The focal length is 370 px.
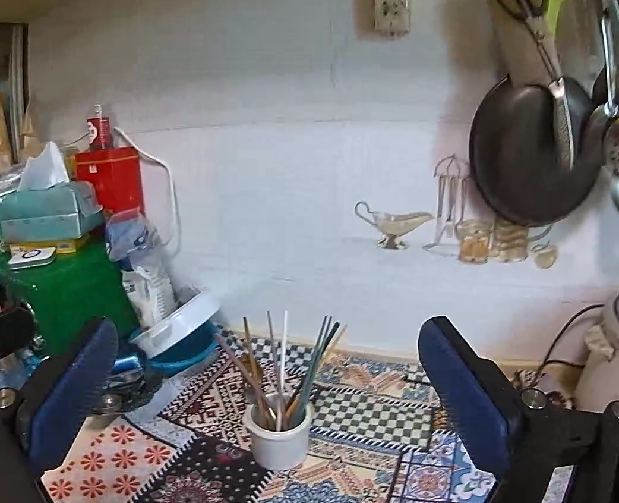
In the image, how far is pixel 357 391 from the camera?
2.065 ft

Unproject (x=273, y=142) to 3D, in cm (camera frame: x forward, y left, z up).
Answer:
(61.0, 6.0, 18.6)

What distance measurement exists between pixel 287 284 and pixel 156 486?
43.2 cm

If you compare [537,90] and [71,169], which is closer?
[537,90]

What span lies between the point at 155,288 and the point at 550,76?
0.698 m

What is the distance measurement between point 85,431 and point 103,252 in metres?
0.335

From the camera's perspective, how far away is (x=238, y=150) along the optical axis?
0.634 meters

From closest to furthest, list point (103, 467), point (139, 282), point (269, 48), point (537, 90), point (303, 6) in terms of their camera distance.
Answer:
point (537, 90) → point (103, 467) → point (303, 6) → point (269, 48) → point (139, 282)

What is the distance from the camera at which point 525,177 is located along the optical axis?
446mm

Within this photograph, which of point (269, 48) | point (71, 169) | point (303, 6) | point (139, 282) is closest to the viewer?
point (303, 6)

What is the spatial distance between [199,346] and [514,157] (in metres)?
0.655

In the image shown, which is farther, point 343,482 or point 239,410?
point 239,410

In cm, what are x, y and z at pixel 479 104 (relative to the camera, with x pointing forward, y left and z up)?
(48.9, -26.9, 21.7)

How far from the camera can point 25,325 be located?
12.2 centimetres

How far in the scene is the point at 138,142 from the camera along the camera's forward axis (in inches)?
27.21

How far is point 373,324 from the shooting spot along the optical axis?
0.674m

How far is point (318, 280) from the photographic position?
2.222 feet

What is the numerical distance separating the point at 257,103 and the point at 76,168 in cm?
41.3

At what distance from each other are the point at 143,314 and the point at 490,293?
60.9 cm

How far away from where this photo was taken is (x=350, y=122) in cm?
56.2

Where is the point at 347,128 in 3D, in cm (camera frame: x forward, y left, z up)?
(56.5, -6.5, 19.6)

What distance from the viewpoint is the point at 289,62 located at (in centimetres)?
55.2

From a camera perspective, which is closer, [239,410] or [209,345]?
[239,410]
